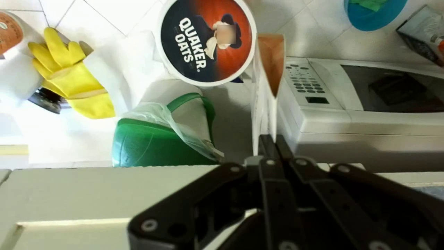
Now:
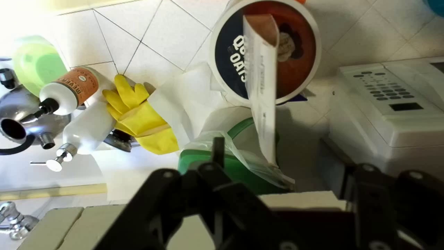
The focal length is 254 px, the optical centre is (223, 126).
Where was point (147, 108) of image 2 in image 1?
[82, 69]
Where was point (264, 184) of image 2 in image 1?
[196, 156]
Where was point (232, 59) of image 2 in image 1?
[177, 38]
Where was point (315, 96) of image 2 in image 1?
[250, 79]
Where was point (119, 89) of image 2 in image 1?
[50, 44]
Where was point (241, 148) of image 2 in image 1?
[178, 122]
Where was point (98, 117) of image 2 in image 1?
[22, 72]
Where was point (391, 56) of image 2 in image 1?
[315, 53]
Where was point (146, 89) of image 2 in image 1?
[81, 49]
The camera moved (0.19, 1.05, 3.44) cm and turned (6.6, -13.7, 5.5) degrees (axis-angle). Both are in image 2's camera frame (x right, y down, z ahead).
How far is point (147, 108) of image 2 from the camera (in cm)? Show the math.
Same point in image 1: (82, 69)
Lens distortion: small
Without the rotation = (82, 69) rotated by (-6.6, 13.7, -5.5) degrees = (152, 113)
Disparity in x = 152 - 147 = 5 px, too small to triangulate
Estimated depth: about 57.5 cm
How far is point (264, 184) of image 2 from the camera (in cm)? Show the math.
Same point in image 1: (196, 156)
Lens distortion: small
Without the rotation = (196, 156) rotated by (-6.6, 13.7, -5.5) degrees = (262, 186)
Disparity in x = 262 - 264 = -2 px, too small to triangulate
Estimated depth: about 40.4 cm
